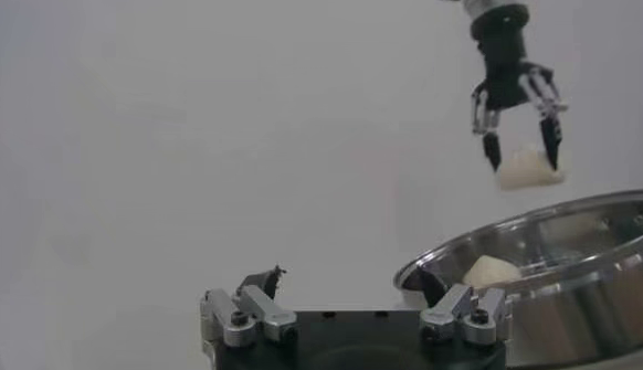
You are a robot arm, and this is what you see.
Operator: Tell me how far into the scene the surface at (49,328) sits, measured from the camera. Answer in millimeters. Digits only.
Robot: 611
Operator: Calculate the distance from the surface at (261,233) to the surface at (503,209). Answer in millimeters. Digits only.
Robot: 483
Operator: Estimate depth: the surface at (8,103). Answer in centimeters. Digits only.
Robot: 60.5
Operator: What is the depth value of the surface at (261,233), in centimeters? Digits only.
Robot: 67.1
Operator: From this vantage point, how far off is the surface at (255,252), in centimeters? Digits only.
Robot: 66.9
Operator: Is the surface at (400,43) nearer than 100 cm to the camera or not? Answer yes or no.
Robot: Yes.
